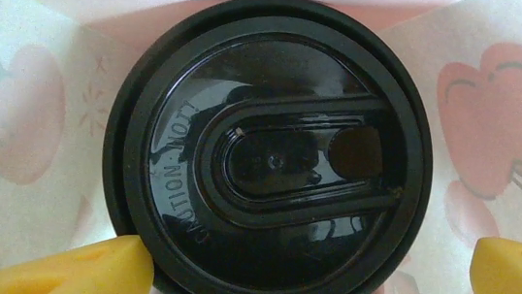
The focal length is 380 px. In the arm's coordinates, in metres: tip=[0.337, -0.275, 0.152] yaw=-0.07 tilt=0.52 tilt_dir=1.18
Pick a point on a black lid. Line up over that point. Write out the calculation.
Black lid: pixel (268, 145)
Going straight down, the gripper lands at: (305, 247)
Gap right in the image ≈ -0.009 m
Gap up in the image ≈ 0.027 m
Image right, in the arm's axes = (cos(yaw), sin(yaw)) = (cos(-0.07), sin(-0.07)) = (0.998, -0.070)
Image up, in the arm's axes = (-sin(yaw), cos(yaw)) = (0.070, 0.998)
Move = gap right × image right + gap up × image up = -0.009 × (0.998, -0.070) + 0.027 × (0.070, 0.998) = (-0.007, 0.028) m
New position = tip + move = (0.337, -0.275) + (-0.007, 0.028) = (0.330, -0.247) m
Distance to move = √((-0.007)² + 0.028²) = 0.029 m
Lined up before the move (within 0.02 m)? 0.029 ≥ 0.02, so no
